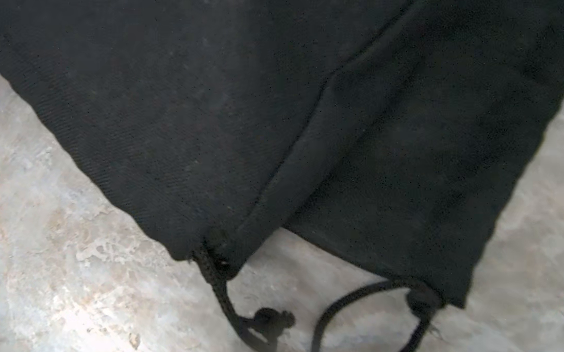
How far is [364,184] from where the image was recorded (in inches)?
6.36

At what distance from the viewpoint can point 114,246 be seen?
16.6cm

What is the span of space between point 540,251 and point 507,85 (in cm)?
6.7

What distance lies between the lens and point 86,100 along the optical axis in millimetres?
131

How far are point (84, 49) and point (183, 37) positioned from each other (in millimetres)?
43

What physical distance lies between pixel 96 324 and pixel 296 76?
143mm

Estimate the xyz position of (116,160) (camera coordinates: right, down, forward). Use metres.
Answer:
(-0.066, -0.006, 0.128)

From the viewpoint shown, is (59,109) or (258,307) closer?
(59,109)

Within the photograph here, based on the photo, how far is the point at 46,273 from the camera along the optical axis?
163 millimetres

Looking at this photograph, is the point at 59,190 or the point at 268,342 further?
the point at 59,190

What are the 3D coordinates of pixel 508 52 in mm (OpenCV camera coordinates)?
(96, -50, 173)

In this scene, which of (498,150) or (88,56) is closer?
(88,56)

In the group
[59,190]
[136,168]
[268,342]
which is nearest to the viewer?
[136,168]

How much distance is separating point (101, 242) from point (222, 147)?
92 mm

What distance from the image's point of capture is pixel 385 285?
160mm

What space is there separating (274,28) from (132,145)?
0.069 meters

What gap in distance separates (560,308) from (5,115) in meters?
0.290

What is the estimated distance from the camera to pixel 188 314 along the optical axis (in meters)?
0.158

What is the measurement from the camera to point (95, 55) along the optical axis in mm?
134

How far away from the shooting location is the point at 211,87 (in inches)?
5.11

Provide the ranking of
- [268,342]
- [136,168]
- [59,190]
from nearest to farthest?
[136,168] < [268,342] < [59,190]

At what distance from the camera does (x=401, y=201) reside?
16.2 centimetres

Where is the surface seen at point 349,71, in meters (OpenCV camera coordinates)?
(0.024, -0.037, 0.139)
